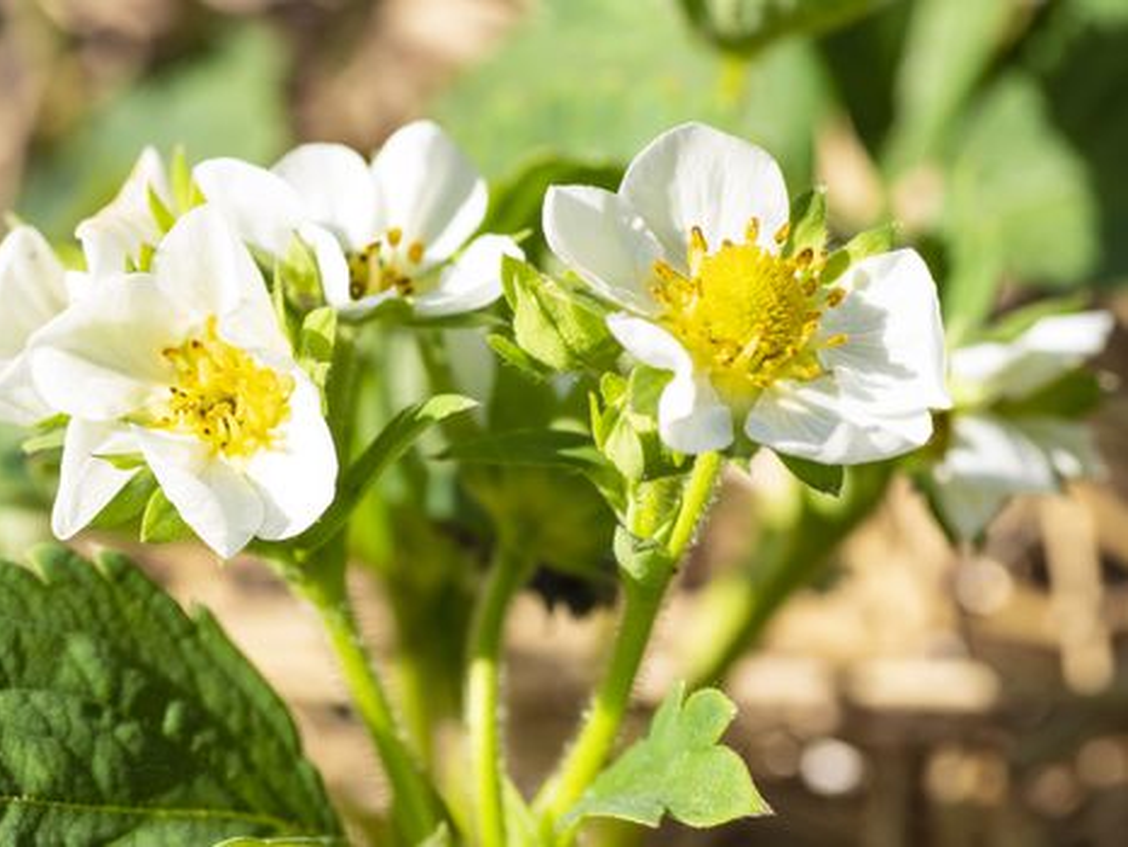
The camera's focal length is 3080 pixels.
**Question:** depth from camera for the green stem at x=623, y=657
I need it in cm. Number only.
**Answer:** 20.3

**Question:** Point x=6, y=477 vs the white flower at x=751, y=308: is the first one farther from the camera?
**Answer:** Yes.

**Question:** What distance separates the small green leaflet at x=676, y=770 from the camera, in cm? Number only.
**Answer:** 19.1

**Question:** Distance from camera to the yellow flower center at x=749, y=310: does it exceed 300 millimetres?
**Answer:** No.

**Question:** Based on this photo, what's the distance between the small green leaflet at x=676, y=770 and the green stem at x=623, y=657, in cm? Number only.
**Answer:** 1.4

